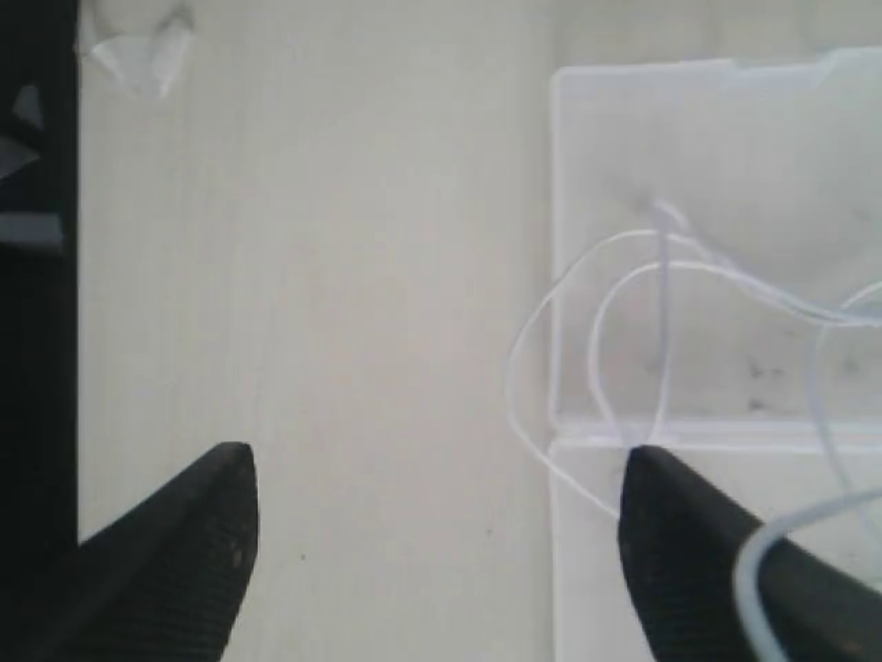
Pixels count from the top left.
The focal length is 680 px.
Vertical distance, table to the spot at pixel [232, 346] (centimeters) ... 0
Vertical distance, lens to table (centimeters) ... 20
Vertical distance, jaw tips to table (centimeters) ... 8
